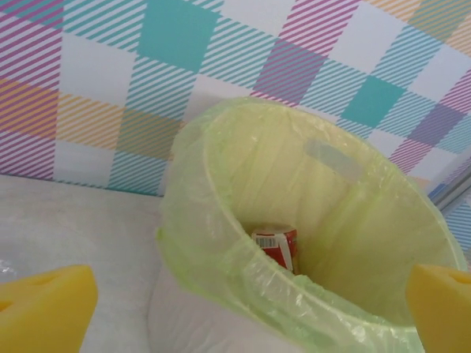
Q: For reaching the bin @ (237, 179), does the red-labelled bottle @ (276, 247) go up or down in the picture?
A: Up
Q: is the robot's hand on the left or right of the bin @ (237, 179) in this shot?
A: Right
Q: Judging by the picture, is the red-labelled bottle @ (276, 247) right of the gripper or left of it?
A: Right
